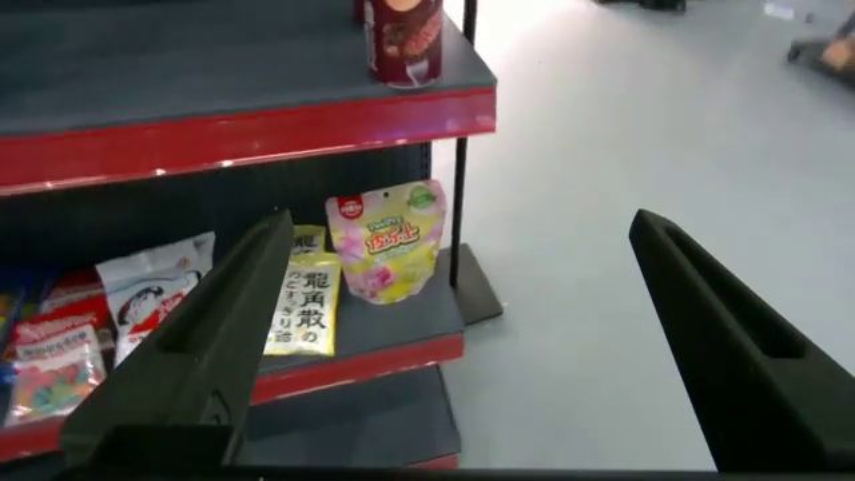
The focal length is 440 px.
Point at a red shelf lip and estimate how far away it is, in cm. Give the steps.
Position in the image: (70, 159)
Opposite edges: (244, 112), (250, 163)
Span in the image = sqrt((250 - 244)^2 + (163 - 112)^2) = 51 px
Physical span: about 4.0 cm
Distance from the camera = focal length * physical span / span in the image = 440 * 4.0 / 51 = 34.5 cm
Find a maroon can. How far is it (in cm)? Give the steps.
Position in the image: (414, 58)
Opposite edges: (368, 44), (441, 44)
Span in the image = 441 - 368 = 73 px
Physical span: about 5.9 cm
Distance from the camera = focal length * physical span / span in the image = 440 * 5.9 / 73 = 35.6 cm
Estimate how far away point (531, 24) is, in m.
2.643
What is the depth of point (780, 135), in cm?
203.8
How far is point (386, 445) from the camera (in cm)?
97.7
